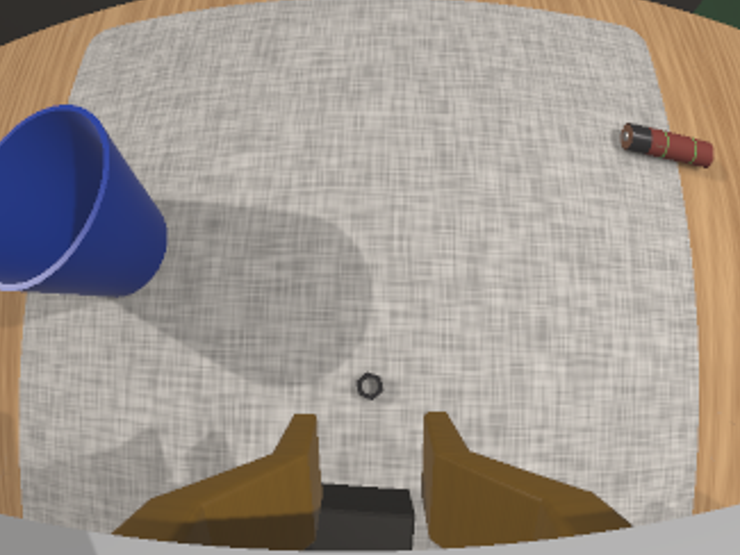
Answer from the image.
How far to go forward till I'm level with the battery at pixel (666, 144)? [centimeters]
16 cm
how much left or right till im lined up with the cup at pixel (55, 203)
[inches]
left 7 in
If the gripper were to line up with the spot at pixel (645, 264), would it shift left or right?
right
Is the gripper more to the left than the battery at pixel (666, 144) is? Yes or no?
yes
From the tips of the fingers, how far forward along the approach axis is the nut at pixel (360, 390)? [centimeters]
12 cm
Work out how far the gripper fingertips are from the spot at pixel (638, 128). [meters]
0.26 m
